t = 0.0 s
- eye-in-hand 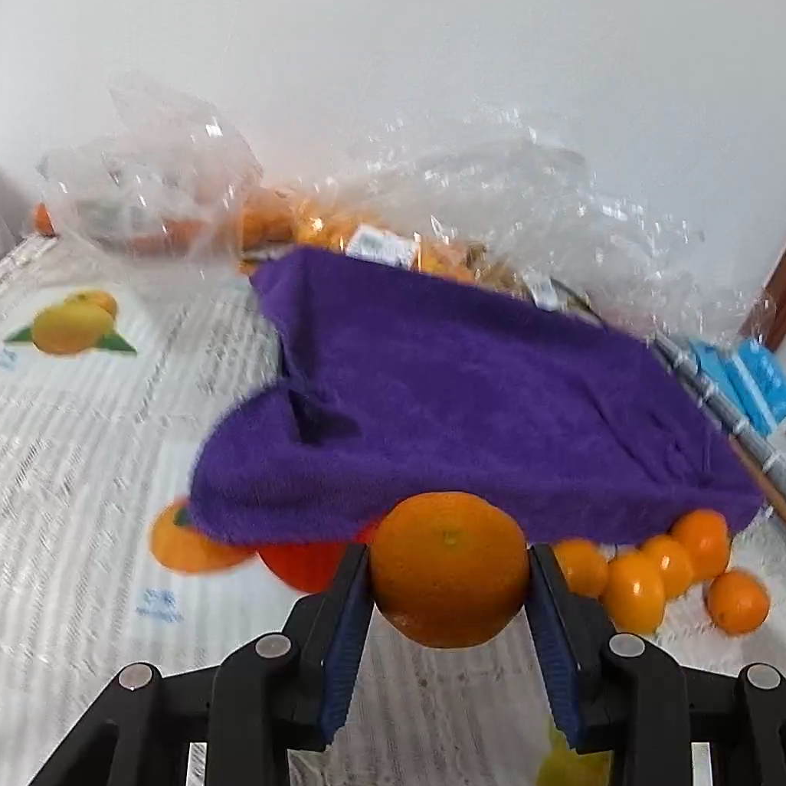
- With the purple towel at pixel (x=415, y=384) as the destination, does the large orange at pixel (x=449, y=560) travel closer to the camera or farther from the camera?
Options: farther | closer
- farther
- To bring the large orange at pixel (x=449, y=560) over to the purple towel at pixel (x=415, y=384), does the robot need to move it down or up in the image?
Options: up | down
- up
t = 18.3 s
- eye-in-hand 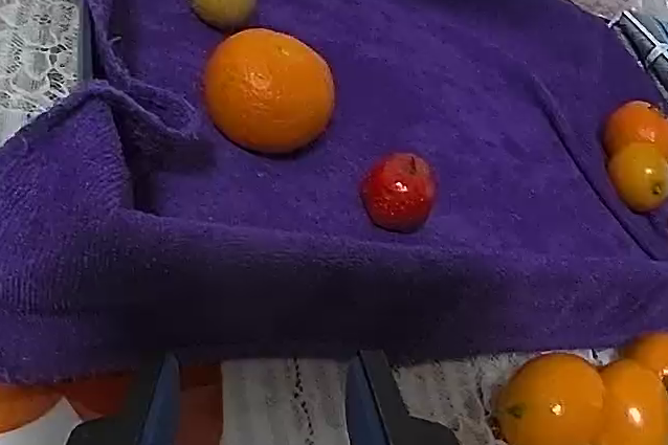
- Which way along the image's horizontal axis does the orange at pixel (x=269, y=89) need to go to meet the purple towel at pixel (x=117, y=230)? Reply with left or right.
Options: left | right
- left
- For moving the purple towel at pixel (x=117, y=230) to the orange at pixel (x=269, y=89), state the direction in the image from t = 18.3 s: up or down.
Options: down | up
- up
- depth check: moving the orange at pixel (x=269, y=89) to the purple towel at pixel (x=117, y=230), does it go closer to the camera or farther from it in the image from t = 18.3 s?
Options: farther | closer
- closer
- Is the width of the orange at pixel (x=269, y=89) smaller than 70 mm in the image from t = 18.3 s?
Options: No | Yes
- Yes
